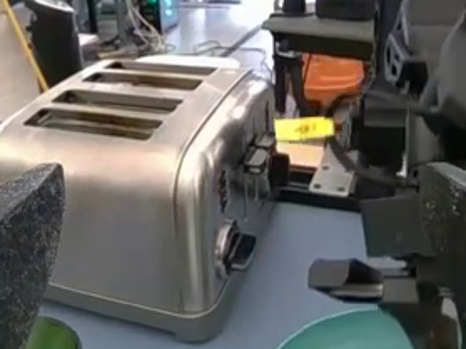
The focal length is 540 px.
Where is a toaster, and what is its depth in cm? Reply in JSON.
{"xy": [152, 129], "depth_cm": 50.4}
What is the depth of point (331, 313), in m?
0.524
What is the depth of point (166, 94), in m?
0.570
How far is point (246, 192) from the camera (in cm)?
55.9
